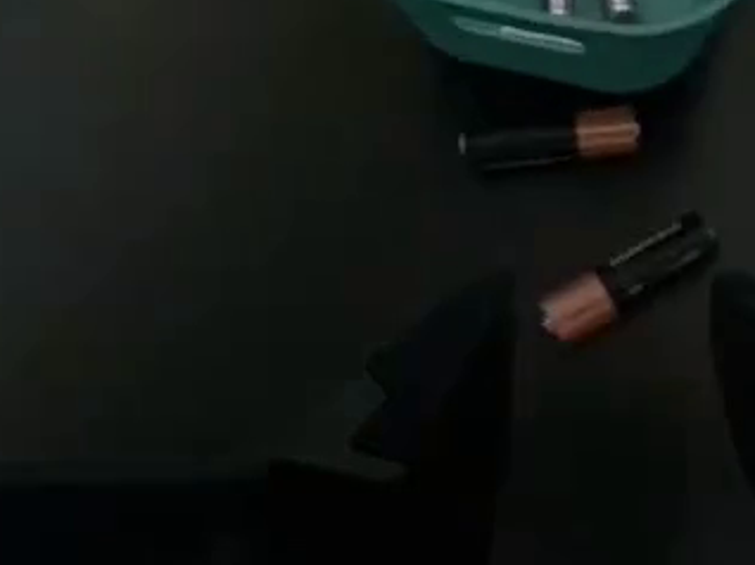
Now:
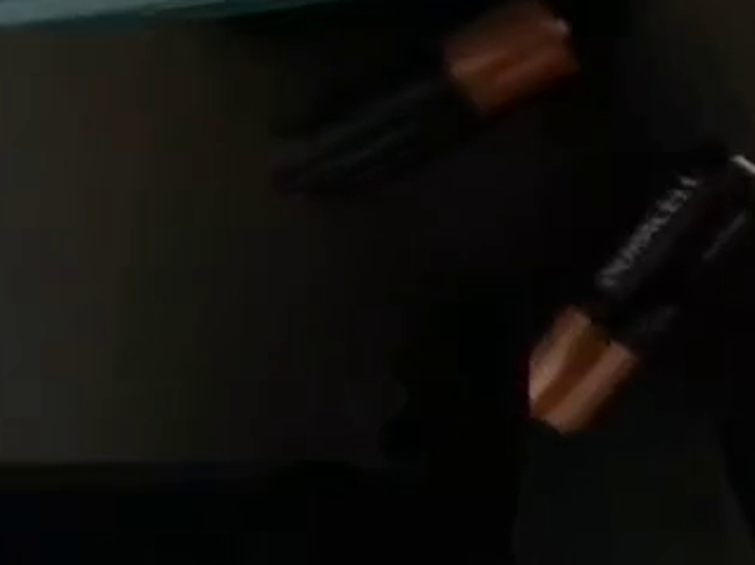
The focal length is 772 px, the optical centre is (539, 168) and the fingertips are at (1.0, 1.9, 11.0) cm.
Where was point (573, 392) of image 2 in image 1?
[576, 319]
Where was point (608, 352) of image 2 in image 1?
[603, 302]
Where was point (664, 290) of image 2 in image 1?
[641, 278]
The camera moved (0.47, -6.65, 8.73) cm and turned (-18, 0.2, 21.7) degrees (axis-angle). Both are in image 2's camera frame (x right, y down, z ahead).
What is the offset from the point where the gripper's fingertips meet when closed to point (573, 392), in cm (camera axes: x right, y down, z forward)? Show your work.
Match in image 1: (576, 319)
Lens distortion: small
Corrected for the turn = (576, 319) rotated by (18, -0.2, -21.7) degrees = (580, 56)
Shift in y = 56 − 392 = -336 px
Pixels from centre = 56 − 168 = -112 px
Depth = (focal length × move down − pixels from centre × move ahead) / shift = (772 × (-6.65) − (-112) × 8.73) / (-336) = (-5133.8 − (-977.76)) / (-336) = -4156.04 / (-336) = 12.4 cm
Right of the camera = (x − centre x) × depth / focal length = (573 − 539) × 12.4 / 772 = 0.5 cm
Down from the camera = (y − centre y) × depth / focal length = (392 − 168) × 12.4 / 772 = 3.6 cm
From the fingertips = (right, down, depth) − fingertips = (0.5, 3.6, 12.4) − (1.0, 1.9, 11.0) = (-0.5, 1.7, 1.4) cm
Would the fingertips close on that exact spot? no
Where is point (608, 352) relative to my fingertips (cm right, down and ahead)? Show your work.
Match in image 1: (603, 302)
Lens distortion: small
Corrected for the turn = (603, 302) rotated by (18, -0.2, -21.7) degrees = (600, 30)
Shift in y = 30 − 352 = -322 px
Pixels from centre = 30 − 168 = -138 px
Depth = (focal length × move down − pixels from centre × move ahead) / shift = (772 × (-6.65) − (-138) × 8.73) / (-322) = (-5133.8 − (-1204.74)) / (-322) = -3929.06 / (-322) = 12.2 cm
Right of the camera = (x − centre x) × depth / focal length = (608 − 539) × 12.2 / 772 = 1.1 cm
Down from the camera = (y − centre y) × depth / focal length = (352 − 168) × 12.2 / 772 = 2.9 cm
From the fingertips = (right, down, depth) − fingertips = (1.1, 2.9, 12.2) − (1.0, 1.9, 11.0) = (0.1, 1.0, 1.2) cm
Would the fingertips close on that exact spot? maybe
